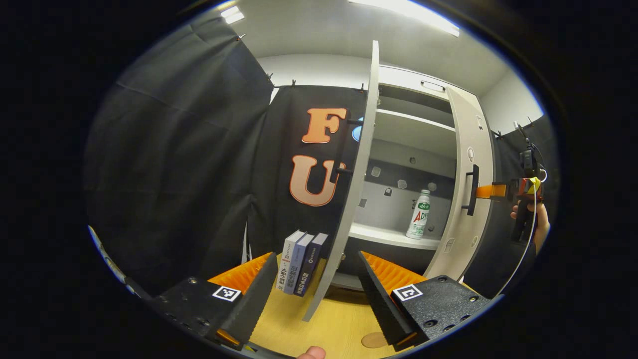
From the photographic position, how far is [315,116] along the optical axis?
0.985m

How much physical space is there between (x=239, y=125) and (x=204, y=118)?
25.9 centimetres

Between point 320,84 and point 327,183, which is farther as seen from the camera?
point 320,84

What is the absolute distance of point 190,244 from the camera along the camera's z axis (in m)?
0.524

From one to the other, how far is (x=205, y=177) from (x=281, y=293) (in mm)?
698

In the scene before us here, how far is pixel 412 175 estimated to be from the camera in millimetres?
656

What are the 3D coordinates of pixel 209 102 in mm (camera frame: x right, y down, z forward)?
(-478, -398, 496)

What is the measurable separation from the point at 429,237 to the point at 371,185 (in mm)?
386

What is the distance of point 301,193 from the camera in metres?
0.952

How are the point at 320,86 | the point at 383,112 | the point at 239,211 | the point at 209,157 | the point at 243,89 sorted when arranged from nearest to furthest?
1. the point at 383,112
2. the point at 209,157
3. the point at 243,89
4. the point at 239,211
5. the point at 320,86

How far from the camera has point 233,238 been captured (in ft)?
2.732

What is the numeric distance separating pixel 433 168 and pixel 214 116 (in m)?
1.077

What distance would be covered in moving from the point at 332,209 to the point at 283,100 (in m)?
0.966

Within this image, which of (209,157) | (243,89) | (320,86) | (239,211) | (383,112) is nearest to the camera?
(383,112)

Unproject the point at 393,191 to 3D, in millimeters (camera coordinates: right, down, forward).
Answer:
(346, 47, 673)

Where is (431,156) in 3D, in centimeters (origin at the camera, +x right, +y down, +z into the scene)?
(56.1, -14.5, 63.6)

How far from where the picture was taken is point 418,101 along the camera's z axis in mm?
489

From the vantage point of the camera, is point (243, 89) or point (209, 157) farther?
point (243, 89)

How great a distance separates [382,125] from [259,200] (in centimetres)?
84.7

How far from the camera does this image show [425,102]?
0.468m

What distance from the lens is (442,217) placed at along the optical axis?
1.931 feet

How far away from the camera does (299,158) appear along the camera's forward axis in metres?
0.965

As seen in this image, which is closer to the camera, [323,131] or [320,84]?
[323,131]
